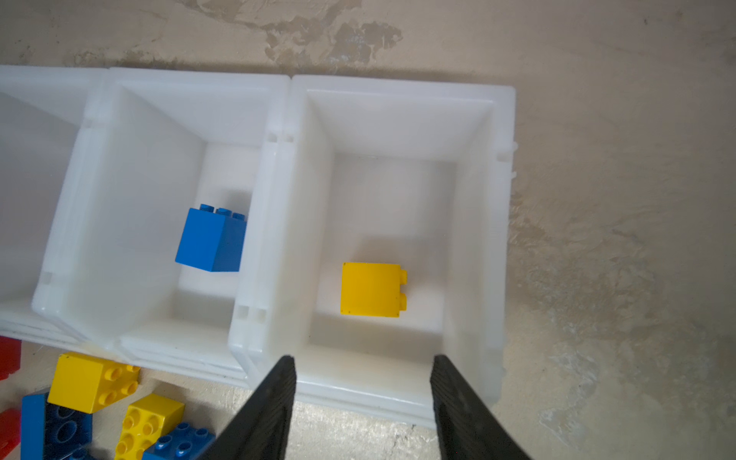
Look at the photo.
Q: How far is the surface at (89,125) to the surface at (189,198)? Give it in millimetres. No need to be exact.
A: 74
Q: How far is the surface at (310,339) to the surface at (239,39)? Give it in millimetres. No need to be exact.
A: 268
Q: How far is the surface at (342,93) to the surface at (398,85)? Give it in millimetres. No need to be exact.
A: 30
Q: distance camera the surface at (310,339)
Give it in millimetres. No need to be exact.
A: 198
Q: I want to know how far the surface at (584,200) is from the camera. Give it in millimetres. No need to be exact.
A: 194
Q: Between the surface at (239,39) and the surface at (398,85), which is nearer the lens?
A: surface at (398,85)
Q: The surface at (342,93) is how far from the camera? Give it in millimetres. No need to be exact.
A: 141
